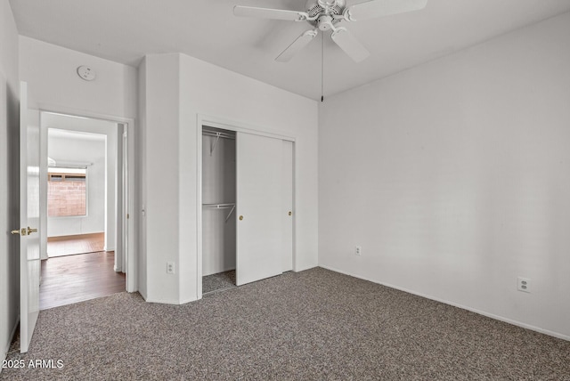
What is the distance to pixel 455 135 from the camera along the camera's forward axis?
2867mm

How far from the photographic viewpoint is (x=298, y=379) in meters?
1.74

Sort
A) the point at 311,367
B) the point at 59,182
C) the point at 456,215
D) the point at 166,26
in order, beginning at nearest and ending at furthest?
1. the point at 311,367
2. the point at 166,26
3. the point at 456,215
4. the point at 59,182

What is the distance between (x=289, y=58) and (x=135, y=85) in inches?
77.4

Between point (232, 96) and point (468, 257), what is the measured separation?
10.5 ft

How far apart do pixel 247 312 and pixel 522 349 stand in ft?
7.54

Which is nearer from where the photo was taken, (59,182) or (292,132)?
(292,132)

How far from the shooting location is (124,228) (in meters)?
3.88

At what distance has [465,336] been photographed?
7.47 feet

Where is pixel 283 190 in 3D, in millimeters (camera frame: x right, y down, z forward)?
(-20, -7, 4035)

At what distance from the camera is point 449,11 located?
7.20 ft

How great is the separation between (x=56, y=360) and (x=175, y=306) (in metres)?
1.01

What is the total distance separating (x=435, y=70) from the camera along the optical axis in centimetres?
301

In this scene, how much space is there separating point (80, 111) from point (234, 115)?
63.4 inches

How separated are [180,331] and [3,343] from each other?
113 cm

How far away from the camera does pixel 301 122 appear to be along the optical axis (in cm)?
417

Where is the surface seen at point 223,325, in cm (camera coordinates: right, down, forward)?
(-55, 121, 243)

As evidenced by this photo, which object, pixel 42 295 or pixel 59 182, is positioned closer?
pixel 42 295

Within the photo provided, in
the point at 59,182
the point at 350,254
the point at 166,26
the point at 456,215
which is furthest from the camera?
the point at 59,182

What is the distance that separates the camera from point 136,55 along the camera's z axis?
292 centimetres

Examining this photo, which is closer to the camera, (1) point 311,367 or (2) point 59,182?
(1) point 311,367

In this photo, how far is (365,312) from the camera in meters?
2.69

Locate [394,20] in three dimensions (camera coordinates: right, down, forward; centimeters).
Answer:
(94, -145, 230)
